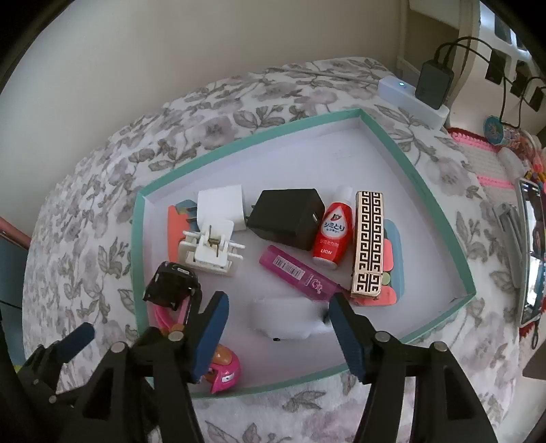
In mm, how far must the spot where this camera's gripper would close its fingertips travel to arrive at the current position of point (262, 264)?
50

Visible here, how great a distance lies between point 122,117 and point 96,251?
0.396 meters

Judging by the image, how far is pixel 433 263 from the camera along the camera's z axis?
0.151m

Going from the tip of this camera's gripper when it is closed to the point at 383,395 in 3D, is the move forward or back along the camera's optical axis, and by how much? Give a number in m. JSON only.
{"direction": "back", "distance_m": 0.085}

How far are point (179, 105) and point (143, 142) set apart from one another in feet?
0.364

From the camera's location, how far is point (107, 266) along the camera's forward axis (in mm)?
224

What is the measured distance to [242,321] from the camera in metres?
0.167

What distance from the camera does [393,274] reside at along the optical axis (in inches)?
5.57

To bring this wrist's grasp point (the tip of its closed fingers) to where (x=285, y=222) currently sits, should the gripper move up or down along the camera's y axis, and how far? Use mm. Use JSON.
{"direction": "up", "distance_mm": 49}

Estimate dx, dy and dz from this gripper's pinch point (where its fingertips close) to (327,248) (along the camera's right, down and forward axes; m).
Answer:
(0.037, -0.030, 0.026)

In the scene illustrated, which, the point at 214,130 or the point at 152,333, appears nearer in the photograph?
the point at 152,333

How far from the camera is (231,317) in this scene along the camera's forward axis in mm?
170

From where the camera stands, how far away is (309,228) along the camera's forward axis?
0.154m

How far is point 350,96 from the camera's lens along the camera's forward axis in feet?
0.824

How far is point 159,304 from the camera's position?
0.537ft

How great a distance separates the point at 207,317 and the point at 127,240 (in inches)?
8.80

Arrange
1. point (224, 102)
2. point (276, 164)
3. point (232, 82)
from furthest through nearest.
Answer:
1. point (232, 82)
2. point (224, 102)
3. point (276, 164)

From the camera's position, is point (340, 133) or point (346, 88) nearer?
point (340, 133)

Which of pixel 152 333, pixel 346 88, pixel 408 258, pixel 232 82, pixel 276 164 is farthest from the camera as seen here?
pixel 232 82

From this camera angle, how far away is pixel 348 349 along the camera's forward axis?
7.9 centimetres

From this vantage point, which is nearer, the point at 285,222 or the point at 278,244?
the point at 285,222

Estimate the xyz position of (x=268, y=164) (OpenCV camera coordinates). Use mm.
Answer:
(-10, -84, 221)

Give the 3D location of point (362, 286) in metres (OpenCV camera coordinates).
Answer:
(0.055, 0.030, 0.125)

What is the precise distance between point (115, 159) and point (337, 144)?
0.431 metres

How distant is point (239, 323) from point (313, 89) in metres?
0.341

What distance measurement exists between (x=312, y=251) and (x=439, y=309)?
5.12 inches

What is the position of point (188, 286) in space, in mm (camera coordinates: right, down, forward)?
(-65, 34, 142)
